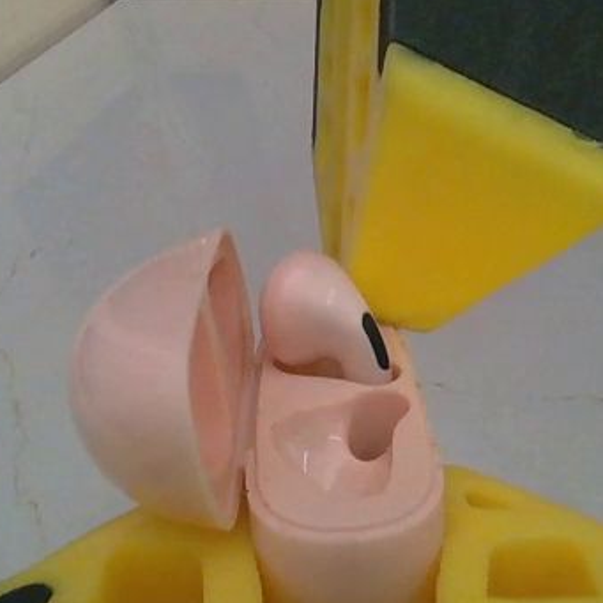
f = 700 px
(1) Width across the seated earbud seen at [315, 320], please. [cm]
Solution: 1.3 cm.
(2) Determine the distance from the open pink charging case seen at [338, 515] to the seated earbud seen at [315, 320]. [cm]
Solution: 2.4 cm.
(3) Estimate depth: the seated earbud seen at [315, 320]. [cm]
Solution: 8.3 cm.
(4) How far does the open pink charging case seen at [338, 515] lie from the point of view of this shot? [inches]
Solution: 2.6 in.
